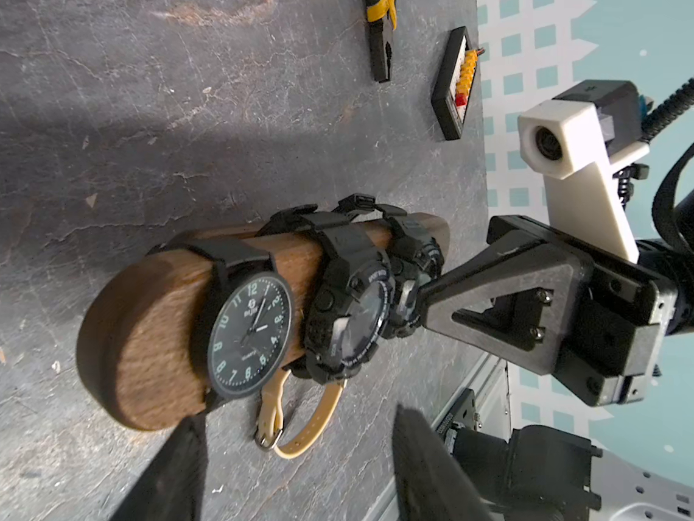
* **fingertips to the beige watch seen at (270, 418) (millimeters):** 170
* **the black watch seen at (241, 334) side relative to gripper (left/right):** left
